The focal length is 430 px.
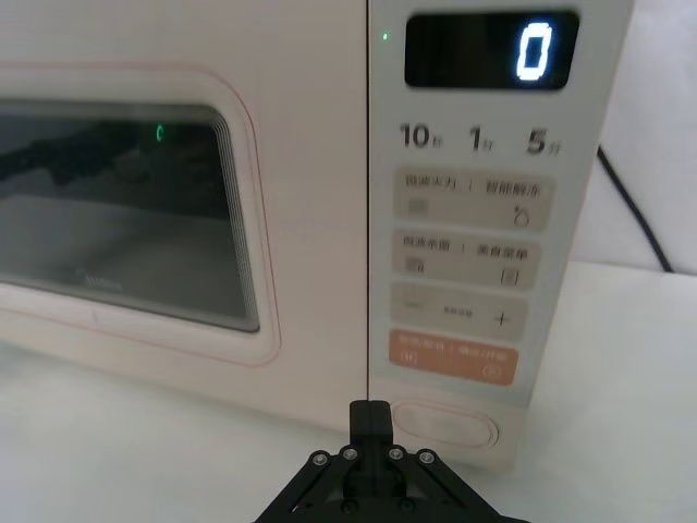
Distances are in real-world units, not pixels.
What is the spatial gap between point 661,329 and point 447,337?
0.274 metres

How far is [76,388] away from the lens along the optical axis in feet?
1.026

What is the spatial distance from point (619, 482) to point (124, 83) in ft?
1.081

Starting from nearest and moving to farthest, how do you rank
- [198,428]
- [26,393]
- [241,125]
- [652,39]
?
[241,125] → [198,428] → [26,393] → [652,39]

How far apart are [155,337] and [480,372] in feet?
0.647

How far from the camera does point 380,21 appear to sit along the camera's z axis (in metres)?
0.144

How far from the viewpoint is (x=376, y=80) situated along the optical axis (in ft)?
0.505

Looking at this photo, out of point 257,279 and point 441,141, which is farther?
point 257,279

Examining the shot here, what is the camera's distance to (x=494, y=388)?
0.204 m

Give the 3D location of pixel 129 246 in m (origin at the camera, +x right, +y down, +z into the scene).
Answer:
(-0.128, -0.012, 0.246)

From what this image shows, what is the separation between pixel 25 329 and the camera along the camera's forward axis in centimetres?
31.6

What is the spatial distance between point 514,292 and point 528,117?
0.070 meters

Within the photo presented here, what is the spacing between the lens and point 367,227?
18.4 cm

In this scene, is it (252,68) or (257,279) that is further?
(257,279)

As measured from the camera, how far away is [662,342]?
0.346m

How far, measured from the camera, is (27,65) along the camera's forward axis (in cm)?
19.7

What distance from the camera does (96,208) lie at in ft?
0.782

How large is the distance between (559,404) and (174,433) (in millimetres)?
259

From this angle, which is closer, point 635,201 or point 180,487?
point 180,487

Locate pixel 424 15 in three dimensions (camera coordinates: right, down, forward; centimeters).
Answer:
(2.4, -8.3, 13.9)

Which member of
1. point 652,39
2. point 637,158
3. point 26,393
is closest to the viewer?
point 26,393

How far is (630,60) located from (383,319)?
0.338m

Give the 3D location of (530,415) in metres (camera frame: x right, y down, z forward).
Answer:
(0.121, 0.099, 0.288)
